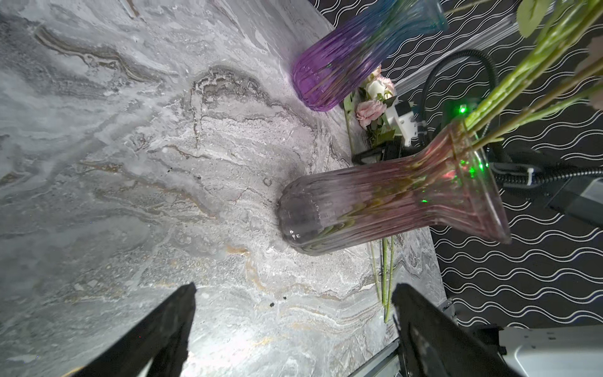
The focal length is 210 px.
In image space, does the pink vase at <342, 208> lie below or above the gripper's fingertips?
above
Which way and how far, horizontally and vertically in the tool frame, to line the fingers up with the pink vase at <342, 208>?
1.8 in to the right, then 1.5 in down
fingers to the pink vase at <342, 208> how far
~5.3 in
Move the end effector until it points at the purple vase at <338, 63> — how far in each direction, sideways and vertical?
2.6 in to the right, then 3.5 in up
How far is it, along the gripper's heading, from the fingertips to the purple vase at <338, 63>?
~12.6 in
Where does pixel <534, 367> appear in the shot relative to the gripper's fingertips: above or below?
below
